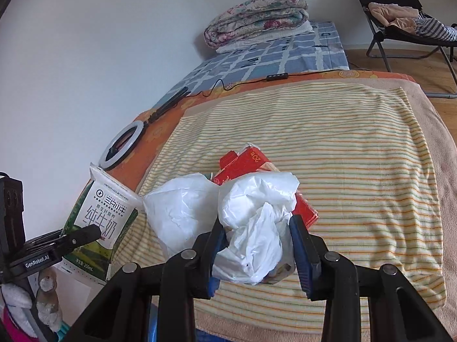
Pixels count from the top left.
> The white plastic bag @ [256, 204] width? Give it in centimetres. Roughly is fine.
4 centimetres
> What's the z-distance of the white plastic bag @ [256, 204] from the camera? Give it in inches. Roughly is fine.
4 inches
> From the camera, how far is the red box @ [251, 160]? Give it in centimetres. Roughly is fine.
27 centimetres
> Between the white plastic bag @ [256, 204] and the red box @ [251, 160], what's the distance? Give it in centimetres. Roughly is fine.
16 centimetres
